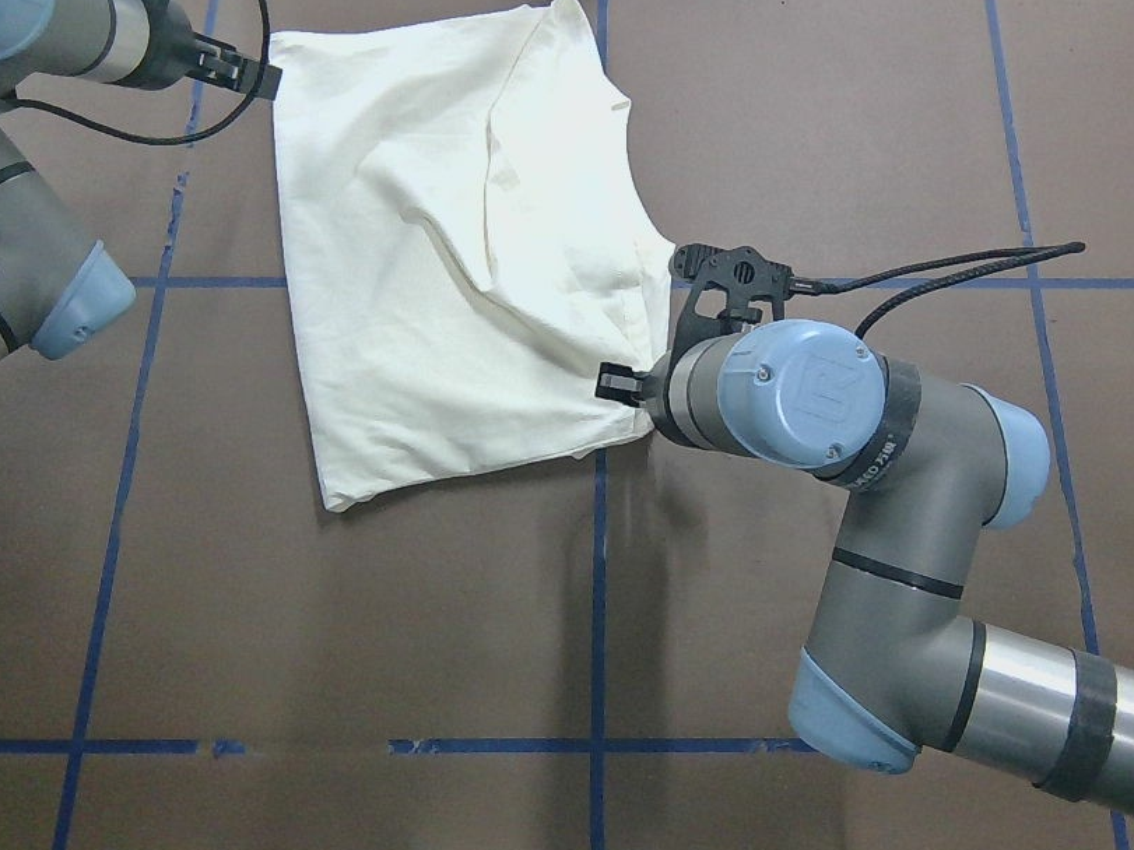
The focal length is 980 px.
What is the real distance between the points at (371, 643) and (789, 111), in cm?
63.5
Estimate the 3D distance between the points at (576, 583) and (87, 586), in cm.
39.7
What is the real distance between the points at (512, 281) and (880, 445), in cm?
43.1
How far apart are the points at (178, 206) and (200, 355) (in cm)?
16.2
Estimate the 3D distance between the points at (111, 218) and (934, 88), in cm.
80.9
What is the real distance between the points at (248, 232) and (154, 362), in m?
0.147
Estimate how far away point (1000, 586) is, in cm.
80.1
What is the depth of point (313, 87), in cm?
94.7
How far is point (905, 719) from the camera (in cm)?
53.0
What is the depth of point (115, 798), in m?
0.738
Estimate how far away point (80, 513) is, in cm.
82.1
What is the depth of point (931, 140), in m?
0.961
